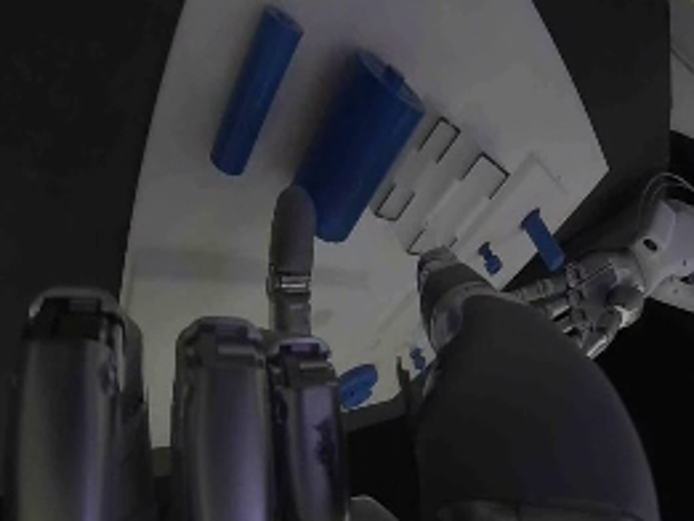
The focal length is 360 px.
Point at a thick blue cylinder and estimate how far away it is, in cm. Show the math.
Location: (275, 43)
Edges: (222, 172), (285, 14)
Apparent span = sqrt((285 - 222)**2 + (172 - 14)**2) = 170 px
Physical span ~ 5.0 cm
Depth = focal length * physical span / apparent span = 360 * 5.0 / 170 = 10.6 cm
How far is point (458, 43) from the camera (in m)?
0.147
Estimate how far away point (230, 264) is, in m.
0.177
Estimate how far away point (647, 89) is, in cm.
24.8
